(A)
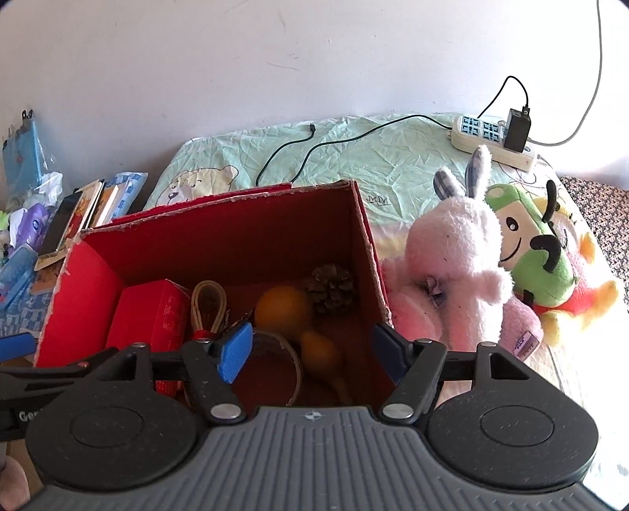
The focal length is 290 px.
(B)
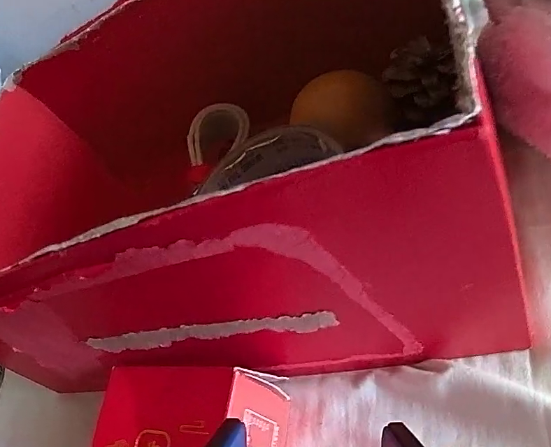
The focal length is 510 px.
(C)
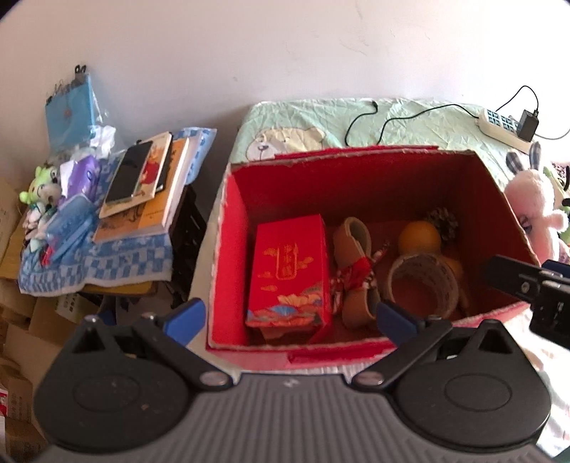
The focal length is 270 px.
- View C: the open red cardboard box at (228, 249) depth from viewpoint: 9 inches
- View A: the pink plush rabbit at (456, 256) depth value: 7 inches
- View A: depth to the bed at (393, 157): 18 inches
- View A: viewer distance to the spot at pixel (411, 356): 4 inches
